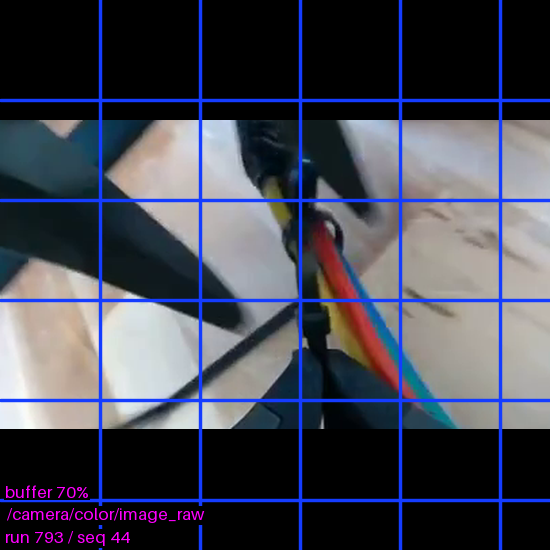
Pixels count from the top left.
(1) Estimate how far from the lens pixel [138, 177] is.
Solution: Around 21.5 centimeters.
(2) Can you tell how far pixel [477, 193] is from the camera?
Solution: Around 11.6 centimeters.
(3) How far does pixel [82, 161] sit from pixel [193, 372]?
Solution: Around 7.3 centimeters.
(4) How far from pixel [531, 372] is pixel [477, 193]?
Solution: Around 4.9 centimeters.
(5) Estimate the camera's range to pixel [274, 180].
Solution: Around 12.5 centimeters.
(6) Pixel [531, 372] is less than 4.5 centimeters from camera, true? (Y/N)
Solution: N.
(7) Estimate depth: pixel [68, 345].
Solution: Around 19.3 centimeters.
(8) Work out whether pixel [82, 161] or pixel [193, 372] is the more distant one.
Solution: Pixel [193, 372].
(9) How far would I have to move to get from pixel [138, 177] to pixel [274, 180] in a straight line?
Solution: Around 11.3 centimeters.
